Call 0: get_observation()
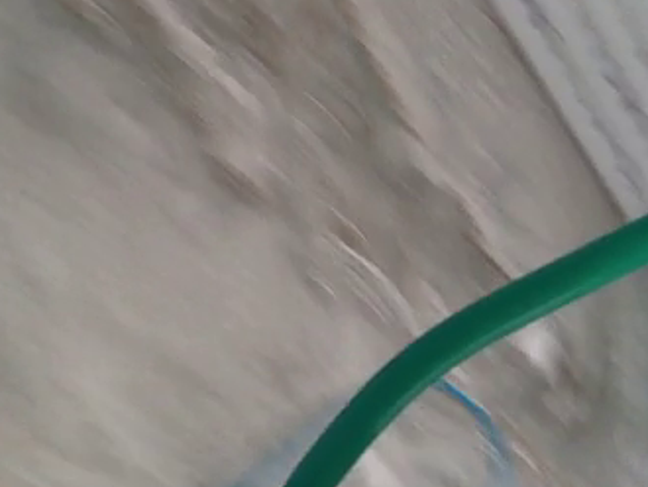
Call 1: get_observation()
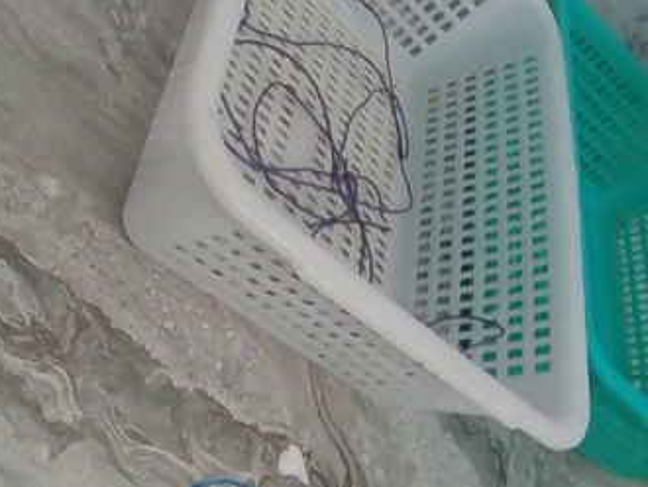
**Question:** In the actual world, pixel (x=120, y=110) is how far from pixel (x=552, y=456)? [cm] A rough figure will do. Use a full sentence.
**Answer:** A straight line from pixel (x=120, y=110) to pixel (x=552, y=456) would be 40 centimeters long.

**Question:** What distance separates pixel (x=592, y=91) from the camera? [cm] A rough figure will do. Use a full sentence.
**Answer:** The camera is separated from pixel (x=592, y=91) by 70 centimeters.

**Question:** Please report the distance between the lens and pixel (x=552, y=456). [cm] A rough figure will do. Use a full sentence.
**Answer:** Along the camera's viewing axis, pixel (x=552, y=456) is 58 centimeters out.

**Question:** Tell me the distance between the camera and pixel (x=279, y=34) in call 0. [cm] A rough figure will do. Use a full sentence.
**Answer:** The camera depth at pixel (x=279, y=34) in call 0 is 18 centimeters.

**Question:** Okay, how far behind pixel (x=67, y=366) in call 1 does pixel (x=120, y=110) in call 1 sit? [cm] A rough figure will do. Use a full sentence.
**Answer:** Pixel (x=120, y=110) in call 1 is more remote from the camera than pixel (x=67, y=366) in call 1 by 7 centimeters.

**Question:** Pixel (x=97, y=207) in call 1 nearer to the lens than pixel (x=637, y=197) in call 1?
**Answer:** yes

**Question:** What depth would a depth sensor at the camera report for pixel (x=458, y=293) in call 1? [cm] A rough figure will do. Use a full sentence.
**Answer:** The depth of pixel (x=458, y=293) in call 1 is 47 centimeters.

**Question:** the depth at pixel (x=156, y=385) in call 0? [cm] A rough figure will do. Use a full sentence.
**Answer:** The distance from the camera to pixel (x=156, y=385) in call 0 is 16 centimeters.

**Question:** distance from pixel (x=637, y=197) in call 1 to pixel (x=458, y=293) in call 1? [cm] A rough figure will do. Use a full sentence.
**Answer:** The Euclidean distance from pixel (x=637, y=197) in call 1 to pixel (x=458, y=293) in call 1 measures 38 centimeters.

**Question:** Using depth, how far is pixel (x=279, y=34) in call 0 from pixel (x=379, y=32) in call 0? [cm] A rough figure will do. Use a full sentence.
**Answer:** The real-world distance between pixel (x=279, y=34) in call 0 and pixel (x=379, y=32) in call 0 is approximately 3 centimeters.

